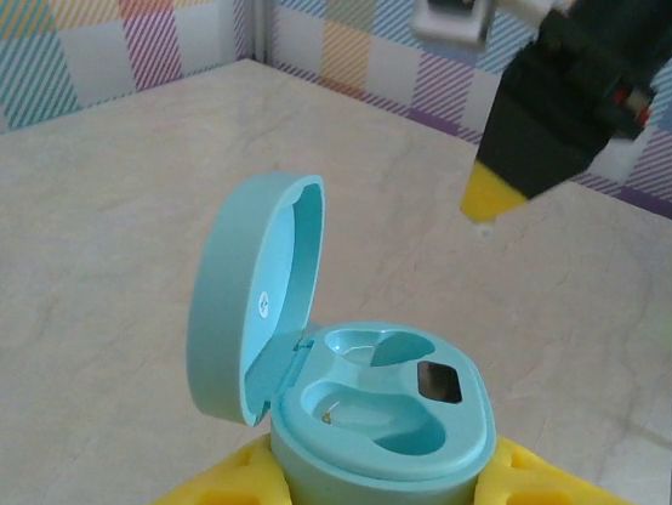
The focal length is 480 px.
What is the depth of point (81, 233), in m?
0.414
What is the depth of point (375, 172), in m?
0.574
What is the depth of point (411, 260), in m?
0.460
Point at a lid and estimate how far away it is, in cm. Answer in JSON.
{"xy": [255, 288], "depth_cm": 8.4}
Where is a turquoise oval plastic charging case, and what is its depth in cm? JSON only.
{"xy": [419, 427], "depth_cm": 8.4}
